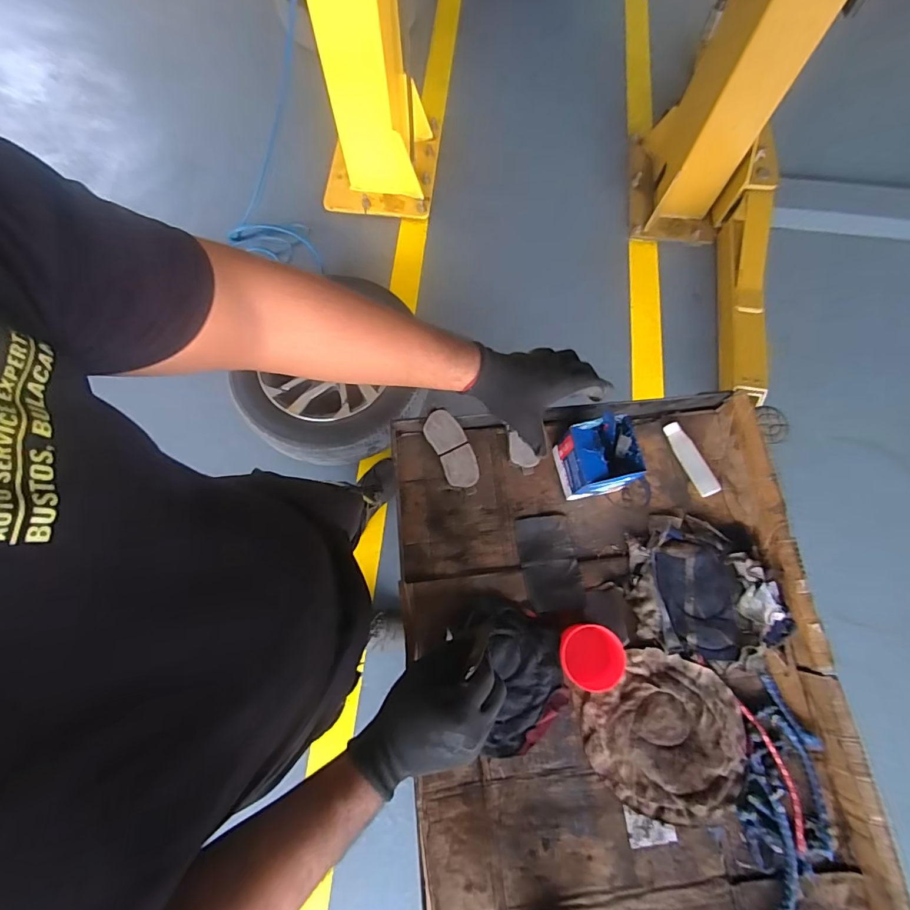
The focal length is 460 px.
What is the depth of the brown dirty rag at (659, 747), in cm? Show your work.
Edge pixels: (657, 648), (658, 821)
Physical size ~ 19.3 cm
Size in pixels = sqrt((658 - 657)**2 + (821 - 648)**2) = 173 px
Distance from the camera = focal length * physical size / size in pixels = 460 * 19.3 / 173 = 51.3 cm
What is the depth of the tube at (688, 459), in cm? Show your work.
Edge pixels: (667, 424), (713, 495)
Physical size ~ 11.4 cm
Size in pixels = sqrt((713 - 667)**2 + (495 - 424)**2) = 85 px
Distance from the camera = focal length * physical size / size in pixels = 460 * 11.4 / 85 = 61.7 cm
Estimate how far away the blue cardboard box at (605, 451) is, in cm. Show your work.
Edge pixels: (557, 471), (638, 443)
Physical size ~ 10.7 cm
Size in pixels = sqrt((638 - 557)**2 + (471 - 443)**2) = 86 px
Distance from the camera = focal length * physical size / size in pixels = 460 * 10.7 / 86 = 57.2 cm
